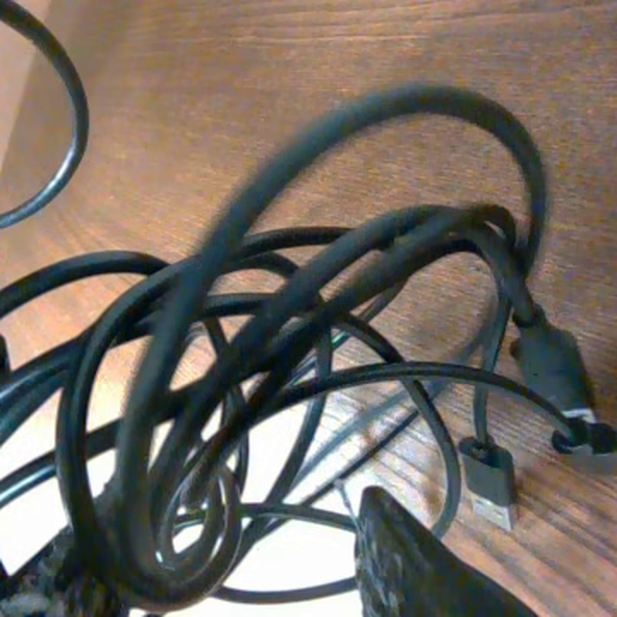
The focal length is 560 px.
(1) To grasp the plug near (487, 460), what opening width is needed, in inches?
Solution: 0.5 inches
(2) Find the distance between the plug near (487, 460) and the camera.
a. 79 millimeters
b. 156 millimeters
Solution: b
